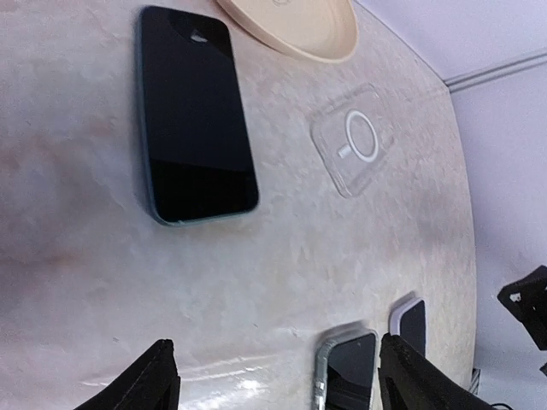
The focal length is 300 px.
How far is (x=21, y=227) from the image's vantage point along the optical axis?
0.361ft

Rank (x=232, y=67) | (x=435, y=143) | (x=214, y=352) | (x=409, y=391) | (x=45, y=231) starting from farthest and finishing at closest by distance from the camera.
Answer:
(x=435, y=143) → (x=232, y=67) → (x=214, y=352) → (x=45, y=231) → (x=409, y=391)

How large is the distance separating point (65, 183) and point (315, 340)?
0.203m

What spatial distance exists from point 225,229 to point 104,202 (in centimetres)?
7.5

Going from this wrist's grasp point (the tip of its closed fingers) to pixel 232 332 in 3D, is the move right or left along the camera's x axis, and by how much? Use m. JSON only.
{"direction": "left", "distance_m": 0.027}

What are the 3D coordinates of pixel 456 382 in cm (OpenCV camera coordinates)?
(35.4, 34.3, 44.2)

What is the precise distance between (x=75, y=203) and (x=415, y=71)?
1.787 feet

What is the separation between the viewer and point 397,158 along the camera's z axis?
0.348 metres

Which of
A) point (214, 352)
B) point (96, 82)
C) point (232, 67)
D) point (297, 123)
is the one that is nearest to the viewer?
point (96, 82)

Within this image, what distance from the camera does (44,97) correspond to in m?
0.121

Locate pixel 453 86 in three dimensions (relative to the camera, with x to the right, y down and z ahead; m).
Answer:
(0.457, -0.304, 0.638)

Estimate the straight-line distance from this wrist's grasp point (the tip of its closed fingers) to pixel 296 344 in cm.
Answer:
12.5

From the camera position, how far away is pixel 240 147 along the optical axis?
0.189 m

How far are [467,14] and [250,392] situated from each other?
635 millimetres

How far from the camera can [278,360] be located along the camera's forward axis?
0.195 m

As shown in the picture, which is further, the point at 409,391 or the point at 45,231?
the point at 45,231

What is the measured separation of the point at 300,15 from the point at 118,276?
10.97 inches

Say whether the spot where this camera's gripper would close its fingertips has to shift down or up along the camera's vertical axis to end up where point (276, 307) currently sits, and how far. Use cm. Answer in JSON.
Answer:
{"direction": "down", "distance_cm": 1.9}

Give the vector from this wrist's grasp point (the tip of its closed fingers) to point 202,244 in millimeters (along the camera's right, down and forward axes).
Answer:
(-43, -28, 79)

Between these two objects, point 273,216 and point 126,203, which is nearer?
point 126,203

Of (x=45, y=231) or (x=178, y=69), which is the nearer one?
(x=45, y=231)

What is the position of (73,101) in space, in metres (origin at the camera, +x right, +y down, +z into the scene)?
(-0.109, -0.057, 0.133)

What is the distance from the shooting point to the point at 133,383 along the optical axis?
2.53 inches

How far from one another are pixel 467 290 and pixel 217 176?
1.800ft

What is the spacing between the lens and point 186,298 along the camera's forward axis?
6.36 inches

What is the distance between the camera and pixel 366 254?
0.276 m

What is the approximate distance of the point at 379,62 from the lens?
0.367 metres
